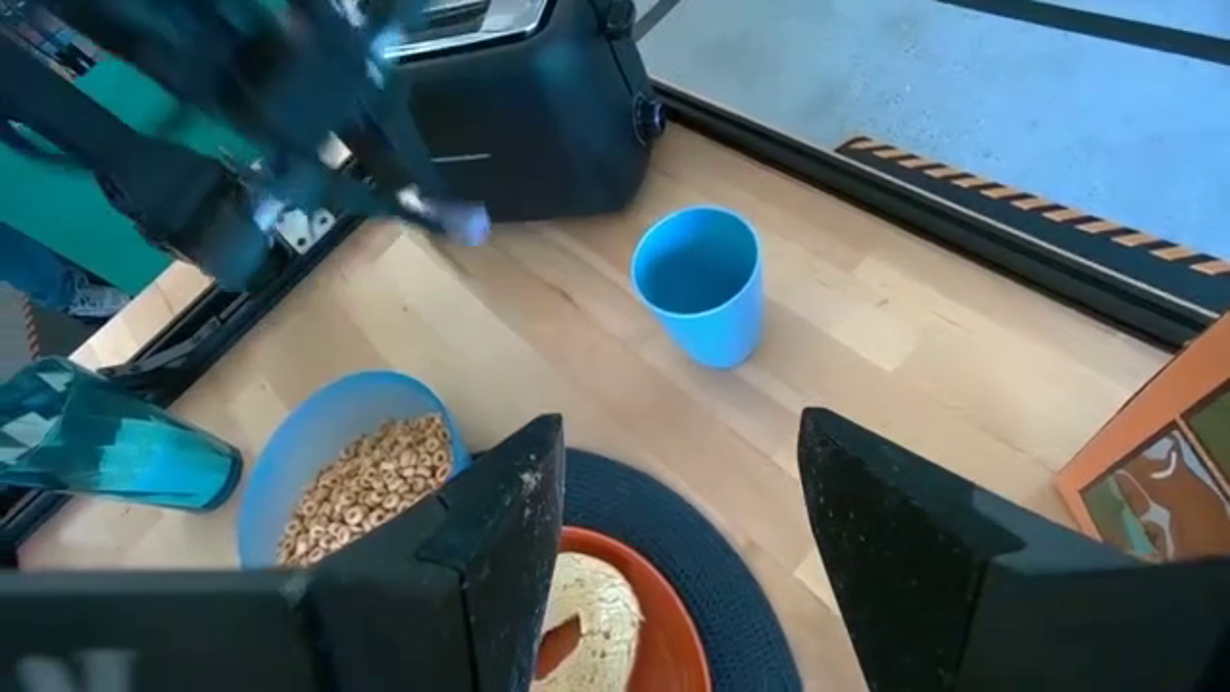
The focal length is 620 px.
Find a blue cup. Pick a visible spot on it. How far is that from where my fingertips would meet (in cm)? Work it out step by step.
Where the fingertips would meet: pixel (674, 450), depth ≈ 10.9 cm
Blue cup: pixel (698, 287), depth ≈ 43.5 cm
Forward = object depth - fingertip depth = 43.5 - 10.9 = 32.6 cm
Right of the fingertips ≈ 4.9 cm
Down from the fingertips ≈ -5.8 cm
Total distance = sqrt(forward^2 + right^2 + down^2) = sqrt(32.6^2 + 4.9^2 + (-5.8)^2) = 33.5 cm
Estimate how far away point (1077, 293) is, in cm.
38.3
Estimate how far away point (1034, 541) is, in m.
0.06
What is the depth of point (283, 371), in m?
0.59
